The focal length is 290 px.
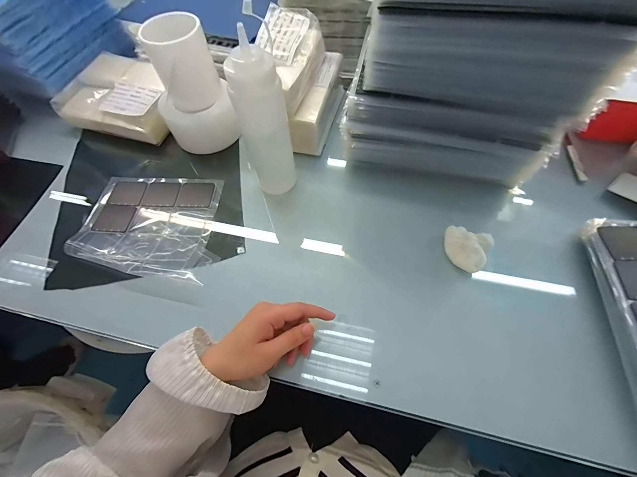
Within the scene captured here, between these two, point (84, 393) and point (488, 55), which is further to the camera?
point (84, 393)

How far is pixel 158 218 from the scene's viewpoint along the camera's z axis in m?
0.468

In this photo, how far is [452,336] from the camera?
20.69 inches

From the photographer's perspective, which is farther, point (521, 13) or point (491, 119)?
point (491, 119)

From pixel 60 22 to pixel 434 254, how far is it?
81.4cm

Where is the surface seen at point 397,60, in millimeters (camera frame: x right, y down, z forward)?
(97, -219, 360)

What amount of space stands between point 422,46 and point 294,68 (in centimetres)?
18.9

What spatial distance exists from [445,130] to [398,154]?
0.240ft

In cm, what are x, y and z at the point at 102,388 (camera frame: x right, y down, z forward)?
(-43.0, 29.9, 58.5)

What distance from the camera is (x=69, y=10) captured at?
0.545 meters

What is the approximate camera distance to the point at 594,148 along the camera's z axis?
501 mm

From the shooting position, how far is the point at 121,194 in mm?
492

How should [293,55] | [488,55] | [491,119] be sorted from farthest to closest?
[293,55] > [491,119] > [488,55]

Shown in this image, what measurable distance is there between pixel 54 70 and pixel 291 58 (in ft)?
1.545

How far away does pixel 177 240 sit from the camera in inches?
17.44

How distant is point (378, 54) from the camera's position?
1.168ft

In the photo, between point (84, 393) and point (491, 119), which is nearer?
point (491, 119)

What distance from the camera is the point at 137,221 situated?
1.526 ft

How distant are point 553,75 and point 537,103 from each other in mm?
35

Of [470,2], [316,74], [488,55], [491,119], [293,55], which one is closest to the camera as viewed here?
[470,2]

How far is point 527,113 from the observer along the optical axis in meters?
0.367

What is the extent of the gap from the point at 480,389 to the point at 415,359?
11.1 centimetres

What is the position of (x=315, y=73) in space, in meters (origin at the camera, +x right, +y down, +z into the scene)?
(-0.005, -0.277, 0.494)
